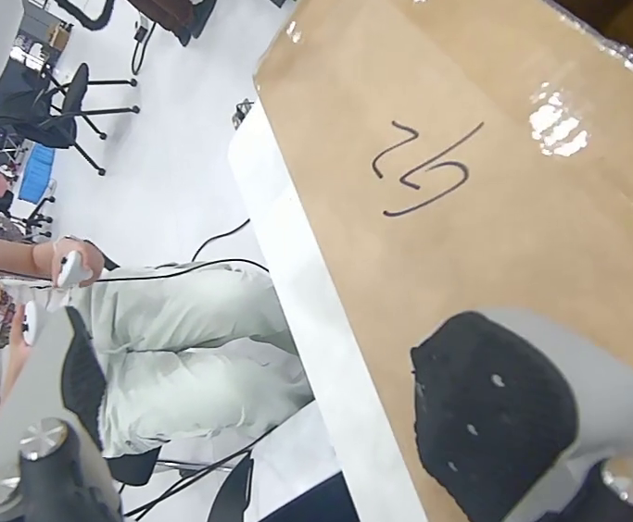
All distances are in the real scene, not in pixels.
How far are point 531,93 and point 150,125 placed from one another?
116.16 inches

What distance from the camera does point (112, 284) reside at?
87.8 centimetres

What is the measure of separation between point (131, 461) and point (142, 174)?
2.10 meters

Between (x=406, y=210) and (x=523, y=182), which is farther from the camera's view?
(x=406, y=210)

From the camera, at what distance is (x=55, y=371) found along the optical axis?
0.299 feet

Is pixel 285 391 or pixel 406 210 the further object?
pixel 285 391

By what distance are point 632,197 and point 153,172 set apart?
2661 millimetres

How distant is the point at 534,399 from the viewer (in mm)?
76

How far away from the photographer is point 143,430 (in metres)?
0.78

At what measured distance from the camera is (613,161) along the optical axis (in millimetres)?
109

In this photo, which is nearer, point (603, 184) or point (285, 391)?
point (603, 184)

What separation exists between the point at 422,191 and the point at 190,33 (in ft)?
9.49

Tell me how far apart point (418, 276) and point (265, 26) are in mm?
2169

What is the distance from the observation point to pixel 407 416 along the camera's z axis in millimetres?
132

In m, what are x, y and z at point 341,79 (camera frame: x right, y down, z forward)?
(0.009, -0.081, 0.200)

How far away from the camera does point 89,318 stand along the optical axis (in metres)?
0.85

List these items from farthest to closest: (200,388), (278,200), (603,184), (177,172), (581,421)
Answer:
(177,172) → (200,388) → (278,200) → (603,184) → (581,421)

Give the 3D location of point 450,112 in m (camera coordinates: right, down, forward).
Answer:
(0.045, -0.050, 0.153)

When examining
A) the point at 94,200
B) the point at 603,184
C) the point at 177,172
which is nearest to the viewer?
the point at 603,184

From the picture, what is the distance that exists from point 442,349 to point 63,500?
76 millimetres

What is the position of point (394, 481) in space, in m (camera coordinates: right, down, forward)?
(0.056, 0.167, 0.317)

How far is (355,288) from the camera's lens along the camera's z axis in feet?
0.54

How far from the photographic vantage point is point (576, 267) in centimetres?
10.8
